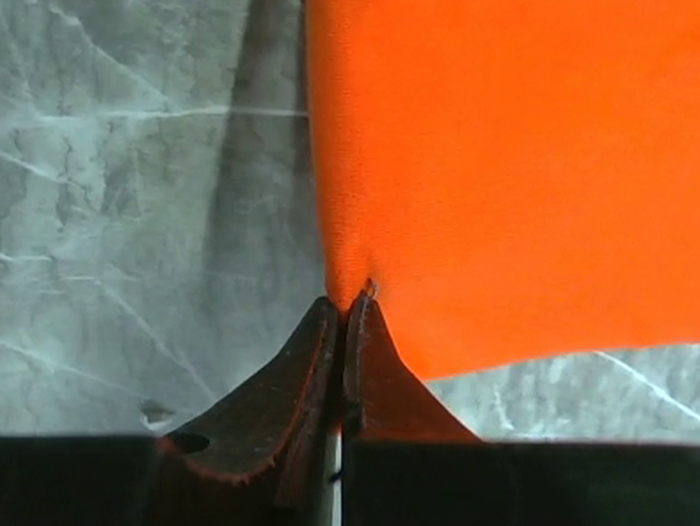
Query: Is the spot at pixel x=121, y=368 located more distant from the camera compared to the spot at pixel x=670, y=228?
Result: no
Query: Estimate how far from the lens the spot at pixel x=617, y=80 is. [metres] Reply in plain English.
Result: Around 0.202 m.
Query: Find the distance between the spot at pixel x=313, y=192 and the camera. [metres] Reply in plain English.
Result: I'd say 0.192 m.
